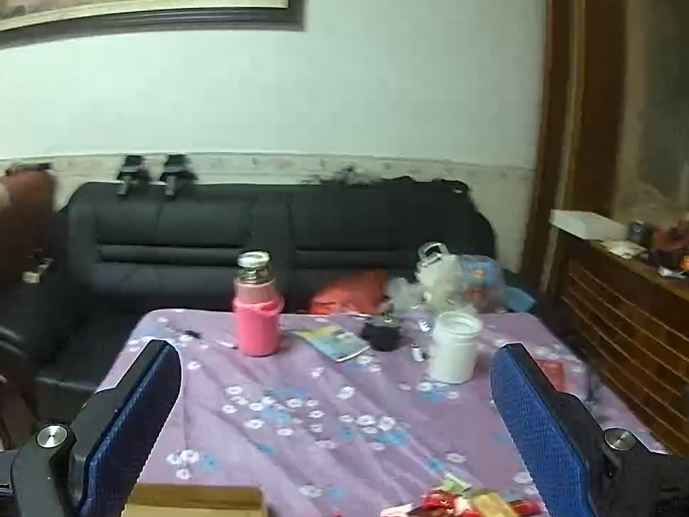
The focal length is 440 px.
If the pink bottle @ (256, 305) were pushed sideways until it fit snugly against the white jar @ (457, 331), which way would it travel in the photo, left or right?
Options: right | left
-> right
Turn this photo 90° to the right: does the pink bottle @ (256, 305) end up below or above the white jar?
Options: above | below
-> above
